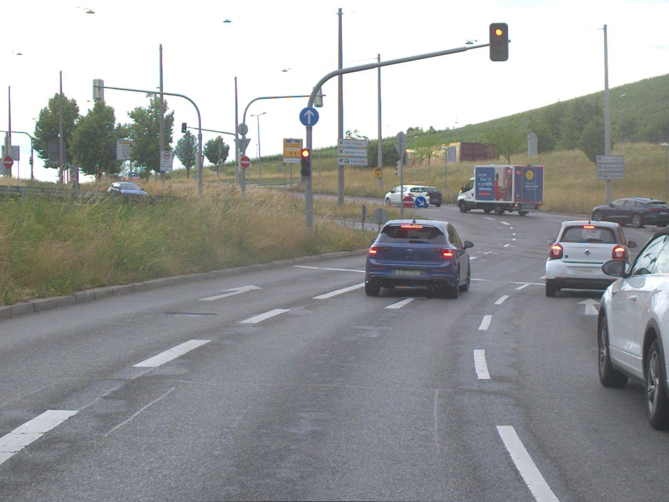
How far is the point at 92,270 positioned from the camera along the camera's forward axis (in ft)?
75.8

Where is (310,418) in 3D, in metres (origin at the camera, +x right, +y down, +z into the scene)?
(-0.18, 1.25, 10.77)

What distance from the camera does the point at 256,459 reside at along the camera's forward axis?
8979 millimetres

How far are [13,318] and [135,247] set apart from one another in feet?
26.5

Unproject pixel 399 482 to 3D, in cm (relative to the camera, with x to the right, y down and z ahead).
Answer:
(38, 134, 835)

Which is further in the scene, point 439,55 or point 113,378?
point 439,55

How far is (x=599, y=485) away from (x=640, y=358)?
3.47 metres

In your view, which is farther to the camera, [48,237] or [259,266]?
[259,266]

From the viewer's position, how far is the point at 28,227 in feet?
82.8

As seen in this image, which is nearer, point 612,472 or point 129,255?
point 612,472

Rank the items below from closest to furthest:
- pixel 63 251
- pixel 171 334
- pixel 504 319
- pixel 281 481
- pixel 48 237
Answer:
1. pixel 281 481
2. pixel 171 334
3. pixel 504 319
4. pixel 63 251
5. pixel 48 237

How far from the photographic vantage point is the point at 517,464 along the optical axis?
8.99m

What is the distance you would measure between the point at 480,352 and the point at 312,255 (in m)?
23.1

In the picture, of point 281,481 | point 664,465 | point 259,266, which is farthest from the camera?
point 259,266

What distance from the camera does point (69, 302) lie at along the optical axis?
21913 millimetres

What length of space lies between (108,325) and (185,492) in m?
10.5

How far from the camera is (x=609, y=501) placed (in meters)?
7.77

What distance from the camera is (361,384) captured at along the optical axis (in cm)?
1285

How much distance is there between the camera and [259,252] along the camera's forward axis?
3476 cm

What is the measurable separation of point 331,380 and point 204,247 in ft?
61.2

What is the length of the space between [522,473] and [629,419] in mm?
2841

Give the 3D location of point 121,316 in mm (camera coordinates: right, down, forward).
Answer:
(-2968, 908, 19907)

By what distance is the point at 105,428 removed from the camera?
10.2 m
